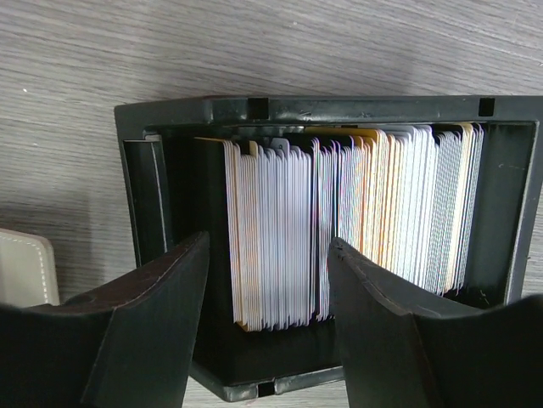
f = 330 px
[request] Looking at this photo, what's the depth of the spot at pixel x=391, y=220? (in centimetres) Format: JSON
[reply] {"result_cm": 16}
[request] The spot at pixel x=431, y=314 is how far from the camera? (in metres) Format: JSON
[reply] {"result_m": 0.06}
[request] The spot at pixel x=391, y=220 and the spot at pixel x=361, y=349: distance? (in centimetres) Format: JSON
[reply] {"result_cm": 8}
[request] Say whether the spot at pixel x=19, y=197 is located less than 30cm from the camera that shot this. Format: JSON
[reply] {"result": true}
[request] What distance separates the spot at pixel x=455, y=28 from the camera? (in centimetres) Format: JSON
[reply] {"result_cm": 20}
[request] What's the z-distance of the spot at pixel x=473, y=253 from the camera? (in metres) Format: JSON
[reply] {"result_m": 0.17}
